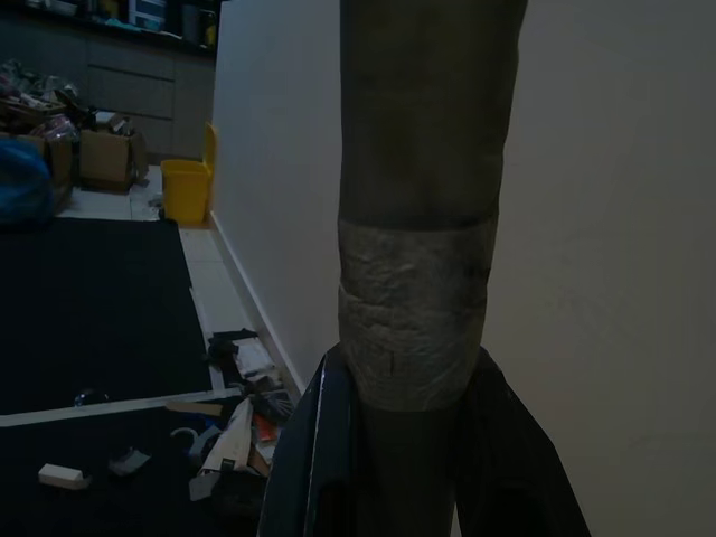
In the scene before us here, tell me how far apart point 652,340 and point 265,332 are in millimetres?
1111

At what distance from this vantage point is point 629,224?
44.8 cm

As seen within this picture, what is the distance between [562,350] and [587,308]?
56 mm

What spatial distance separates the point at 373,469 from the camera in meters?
0.078

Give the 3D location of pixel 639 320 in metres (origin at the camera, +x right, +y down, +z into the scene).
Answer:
(0.277, 0.054, 0.440)

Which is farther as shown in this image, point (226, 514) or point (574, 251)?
point (226, 514)

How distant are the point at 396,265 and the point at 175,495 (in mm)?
1029

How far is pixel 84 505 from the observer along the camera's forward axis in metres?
0.858

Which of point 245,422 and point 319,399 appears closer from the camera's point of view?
point 319,399

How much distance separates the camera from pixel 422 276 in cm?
6.6

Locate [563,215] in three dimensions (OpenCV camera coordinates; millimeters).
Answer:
(232, -55, 505)

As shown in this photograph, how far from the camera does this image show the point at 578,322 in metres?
0.489

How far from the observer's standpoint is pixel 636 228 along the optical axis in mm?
443

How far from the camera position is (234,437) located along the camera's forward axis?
100.9 centimetres

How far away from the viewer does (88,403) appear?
1.073 metres

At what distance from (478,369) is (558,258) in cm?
48.2

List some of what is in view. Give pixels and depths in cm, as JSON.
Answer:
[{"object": "stick", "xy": [416, 292], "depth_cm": 6.6}]

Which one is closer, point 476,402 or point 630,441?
point 476,402
